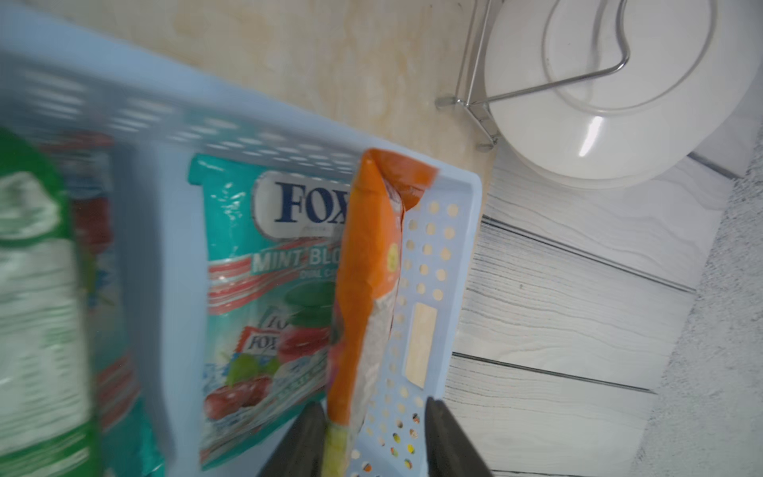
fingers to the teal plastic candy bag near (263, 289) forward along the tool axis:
2 in
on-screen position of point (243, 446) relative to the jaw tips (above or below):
below
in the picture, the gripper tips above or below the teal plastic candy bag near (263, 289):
below
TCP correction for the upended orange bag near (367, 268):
left by 0 in and up by 2 in
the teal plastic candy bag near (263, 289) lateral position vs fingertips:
left by 2 in
